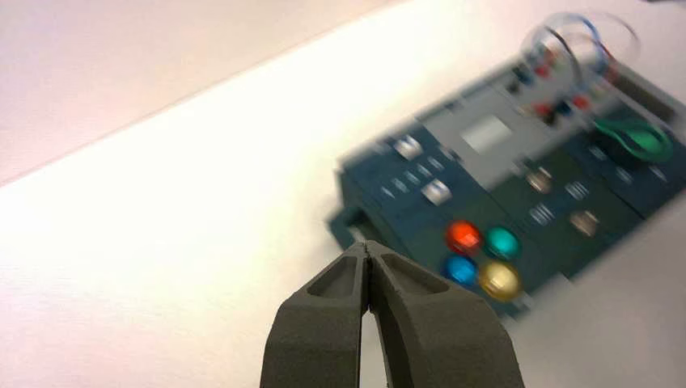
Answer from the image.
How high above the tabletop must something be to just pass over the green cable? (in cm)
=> around 10.8 cm
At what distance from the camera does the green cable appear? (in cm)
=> around 33.1 cm
